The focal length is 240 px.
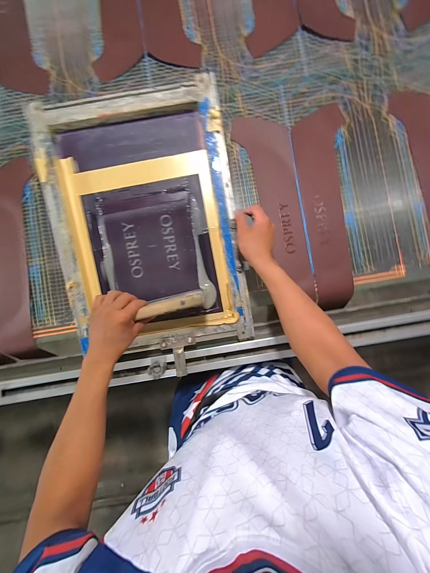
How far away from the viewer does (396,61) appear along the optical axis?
57.6 cm

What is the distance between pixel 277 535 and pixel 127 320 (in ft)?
1.094

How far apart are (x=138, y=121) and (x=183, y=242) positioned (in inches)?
10.29

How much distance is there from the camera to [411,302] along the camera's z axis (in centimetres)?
53.9

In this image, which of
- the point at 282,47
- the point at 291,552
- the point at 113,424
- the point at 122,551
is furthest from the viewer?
the point at 113,424

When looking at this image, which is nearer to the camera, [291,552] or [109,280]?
[291,552]

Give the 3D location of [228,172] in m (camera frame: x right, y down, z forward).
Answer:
(0.030, -0.238, 0.497)

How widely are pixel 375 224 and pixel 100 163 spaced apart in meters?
0.642

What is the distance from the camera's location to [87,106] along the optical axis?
1.612 ft

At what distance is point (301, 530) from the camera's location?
15.9 centimetres

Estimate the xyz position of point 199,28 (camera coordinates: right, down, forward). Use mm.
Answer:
(-36, -626, 588)

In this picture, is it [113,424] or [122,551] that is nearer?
[122,551]

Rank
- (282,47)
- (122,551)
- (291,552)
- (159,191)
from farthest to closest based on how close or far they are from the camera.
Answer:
(282,47)
(159,191)
(122,551)
(291,552)

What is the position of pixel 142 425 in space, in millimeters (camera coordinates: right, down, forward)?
(-413, 791, 1333)

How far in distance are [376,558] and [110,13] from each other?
3.253 feet

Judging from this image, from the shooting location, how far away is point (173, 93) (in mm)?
485

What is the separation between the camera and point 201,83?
48.3 cm

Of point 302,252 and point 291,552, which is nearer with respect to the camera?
point 291,552

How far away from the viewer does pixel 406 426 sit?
0.208 m

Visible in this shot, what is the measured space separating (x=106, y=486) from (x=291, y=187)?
1.542 meters

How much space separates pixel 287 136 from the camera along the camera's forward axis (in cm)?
56.1

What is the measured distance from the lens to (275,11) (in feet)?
1.918

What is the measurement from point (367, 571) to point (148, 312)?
0.380 metres
